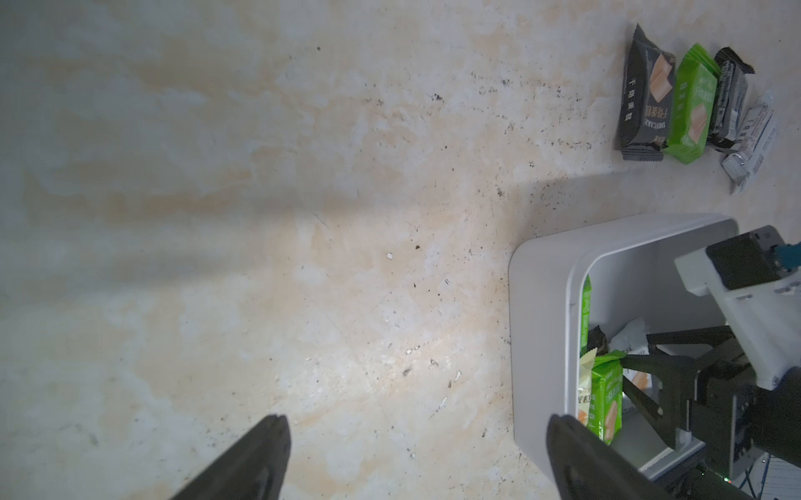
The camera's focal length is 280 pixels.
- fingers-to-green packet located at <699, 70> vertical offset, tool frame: up 11.3 centimeters
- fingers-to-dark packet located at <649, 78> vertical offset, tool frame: up 10.5 centimeters
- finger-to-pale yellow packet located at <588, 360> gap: 19.1 centimeters
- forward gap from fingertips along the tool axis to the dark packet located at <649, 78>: 18.9 centimeters
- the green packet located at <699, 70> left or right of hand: right
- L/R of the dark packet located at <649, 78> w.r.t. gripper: right
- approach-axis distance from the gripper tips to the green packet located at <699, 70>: 21.7 centimeters
